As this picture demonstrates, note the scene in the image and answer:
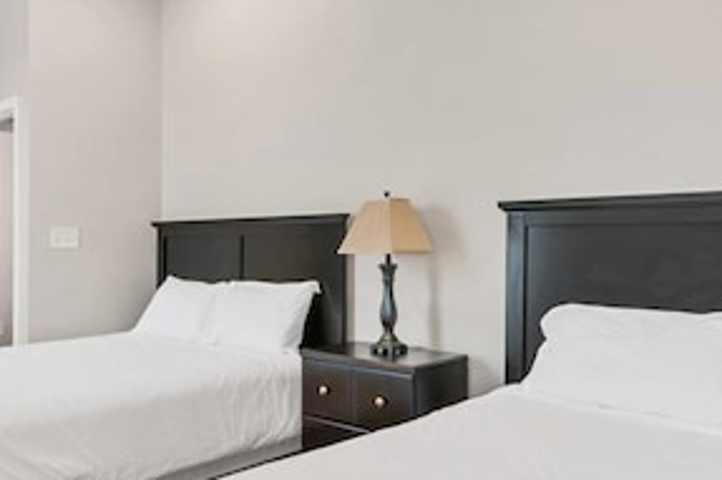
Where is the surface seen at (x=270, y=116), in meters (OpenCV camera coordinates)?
(-0.51, -0.67, 3.68)

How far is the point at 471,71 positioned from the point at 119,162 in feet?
7.54

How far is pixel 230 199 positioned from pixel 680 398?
2619 millimetres

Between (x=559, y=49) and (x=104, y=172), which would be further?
(x=104, y=172)

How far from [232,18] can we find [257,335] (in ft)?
6.20

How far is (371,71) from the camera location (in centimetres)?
325

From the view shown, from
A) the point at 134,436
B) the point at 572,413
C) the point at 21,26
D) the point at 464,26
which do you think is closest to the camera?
the point at 572,413

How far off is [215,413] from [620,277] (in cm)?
159

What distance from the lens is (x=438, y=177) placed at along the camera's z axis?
3.01m

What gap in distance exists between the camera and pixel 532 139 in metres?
2.74

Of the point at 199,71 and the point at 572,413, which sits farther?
the point at 199,71

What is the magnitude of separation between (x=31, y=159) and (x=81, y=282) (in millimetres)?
770

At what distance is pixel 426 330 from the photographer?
3064 millimetres

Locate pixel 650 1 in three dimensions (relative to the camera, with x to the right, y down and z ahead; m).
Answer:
(0.98, -0.82, 2.47)

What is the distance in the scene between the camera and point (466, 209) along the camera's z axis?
9.58 ft

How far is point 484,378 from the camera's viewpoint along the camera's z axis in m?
2.86

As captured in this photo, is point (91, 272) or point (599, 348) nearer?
point (599, 348)

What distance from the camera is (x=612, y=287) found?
2475mm

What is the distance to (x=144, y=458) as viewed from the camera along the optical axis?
242 cm

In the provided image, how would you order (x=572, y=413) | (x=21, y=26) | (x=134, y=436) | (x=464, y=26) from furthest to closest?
1. (x=21, y=26)
2. (x=464, y=26)
3. (x=134, y=436)
4. (x=572, y=413)

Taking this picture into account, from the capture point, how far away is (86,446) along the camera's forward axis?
227cm

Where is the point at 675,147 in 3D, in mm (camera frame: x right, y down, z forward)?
(1042, -312, 2415)

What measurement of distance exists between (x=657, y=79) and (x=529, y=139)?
49 centimetres
